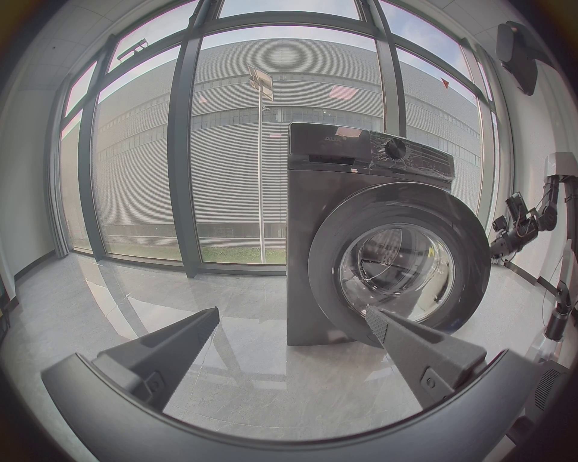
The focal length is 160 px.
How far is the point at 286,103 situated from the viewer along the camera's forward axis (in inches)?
33.47

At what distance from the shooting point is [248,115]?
2.878 ft

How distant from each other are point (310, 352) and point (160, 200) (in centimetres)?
142.3

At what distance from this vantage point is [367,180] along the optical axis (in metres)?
0.378

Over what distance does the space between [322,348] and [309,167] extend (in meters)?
0.723

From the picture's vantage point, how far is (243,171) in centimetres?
99.7

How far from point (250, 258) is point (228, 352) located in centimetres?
71.0

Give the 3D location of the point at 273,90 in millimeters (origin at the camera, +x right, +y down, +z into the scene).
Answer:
(-99, -936, 818)

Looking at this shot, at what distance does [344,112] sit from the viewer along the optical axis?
0.866 metres

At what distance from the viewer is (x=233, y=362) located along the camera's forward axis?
1.679 feet

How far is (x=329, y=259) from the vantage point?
416 millimetres

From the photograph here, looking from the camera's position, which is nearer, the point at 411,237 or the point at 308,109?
the point at 411,237

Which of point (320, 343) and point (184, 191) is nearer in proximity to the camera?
point (320, 343)

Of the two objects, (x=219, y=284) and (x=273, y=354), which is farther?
(x=219, y=284)

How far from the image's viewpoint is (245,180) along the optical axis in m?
1.016

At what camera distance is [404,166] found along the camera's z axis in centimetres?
35.8

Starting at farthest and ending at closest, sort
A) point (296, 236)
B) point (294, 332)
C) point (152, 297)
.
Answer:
1. point (152, 297)
2. point (294, 332)
3. point (296, 236)

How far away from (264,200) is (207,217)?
0.456 meters

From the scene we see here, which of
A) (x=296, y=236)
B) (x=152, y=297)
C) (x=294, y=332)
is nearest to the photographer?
(x=296, y=236)

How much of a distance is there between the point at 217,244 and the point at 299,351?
0.931m

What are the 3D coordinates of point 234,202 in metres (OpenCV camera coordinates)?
(-0.380, -0.199, 1.060)

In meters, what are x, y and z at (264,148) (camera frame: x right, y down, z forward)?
(-0.157, -0.542, 0.950)

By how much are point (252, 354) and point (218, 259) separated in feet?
2.688
